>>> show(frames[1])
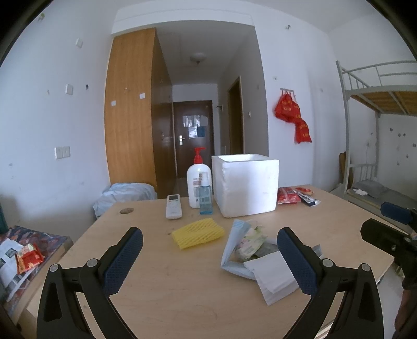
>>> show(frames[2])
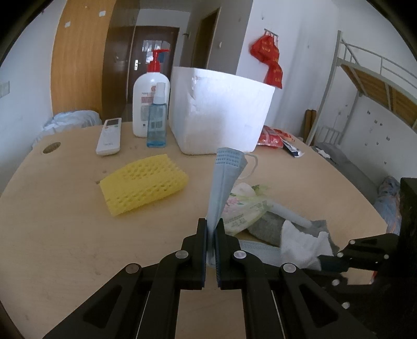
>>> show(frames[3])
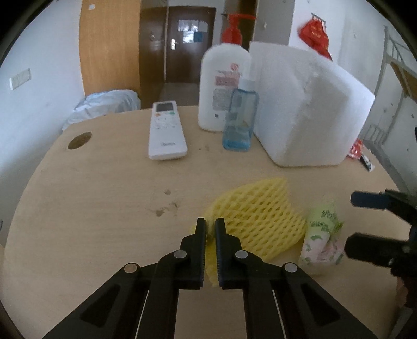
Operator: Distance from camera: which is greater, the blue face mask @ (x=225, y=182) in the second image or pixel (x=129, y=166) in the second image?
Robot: pixel (x=129, y=166) in the second image
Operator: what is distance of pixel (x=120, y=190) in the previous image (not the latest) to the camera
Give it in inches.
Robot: 6.7
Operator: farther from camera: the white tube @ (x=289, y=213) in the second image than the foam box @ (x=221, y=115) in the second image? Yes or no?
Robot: No.
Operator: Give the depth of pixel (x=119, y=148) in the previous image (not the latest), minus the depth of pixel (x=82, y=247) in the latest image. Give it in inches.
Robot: 5.8
